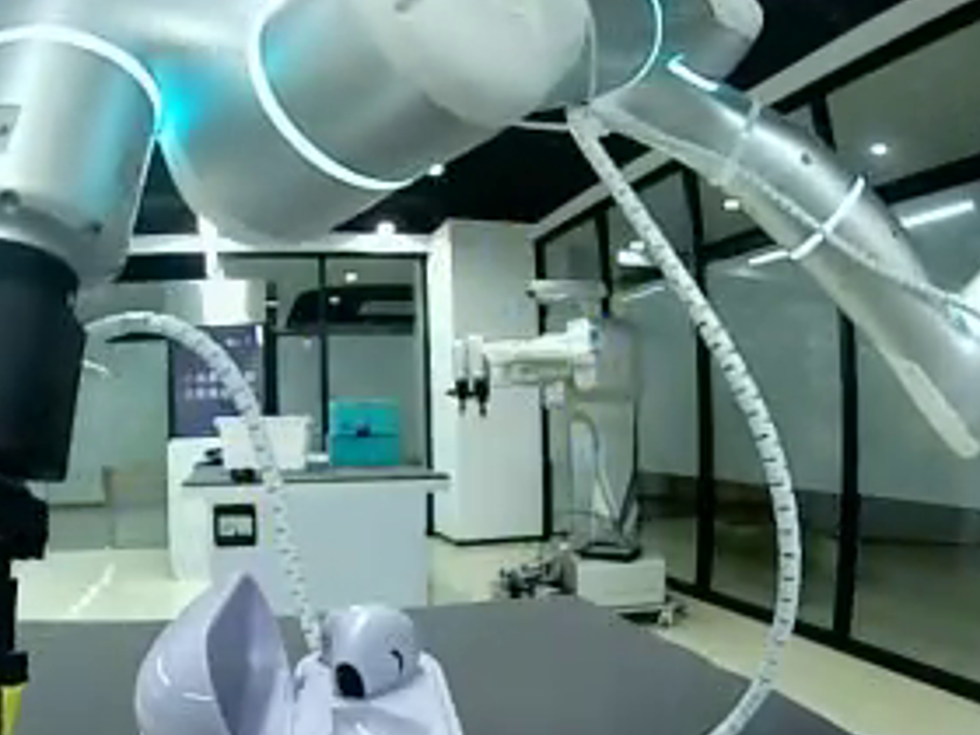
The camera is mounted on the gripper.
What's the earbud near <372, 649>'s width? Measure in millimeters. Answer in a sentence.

To fit around the earbud near <372, 649>, the fingers should spread 15 millimeters.

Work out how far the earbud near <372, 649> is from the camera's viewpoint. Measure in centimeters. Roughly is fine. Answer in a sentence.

Seen from the camera, the earbud near <372, 649> lies at a depth of 11 centimeters.

